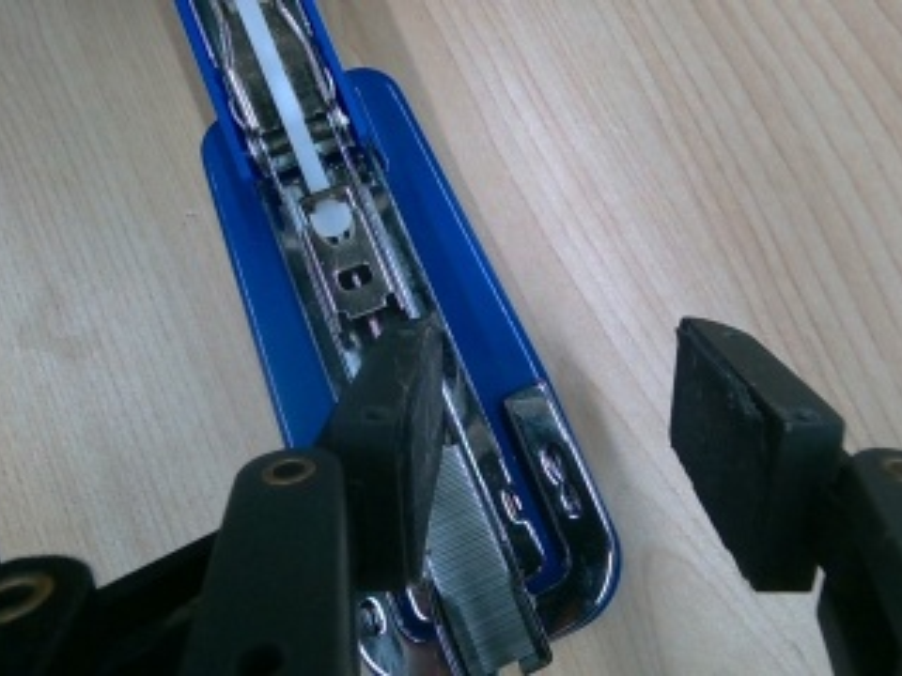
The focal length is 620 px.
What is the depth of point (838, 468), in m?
0.071
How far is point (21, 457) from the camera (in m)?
0.133
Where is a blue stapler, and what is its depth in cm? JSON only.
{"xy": [356, 257], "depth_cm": 11.3}
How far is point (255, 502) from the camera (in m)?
0.062
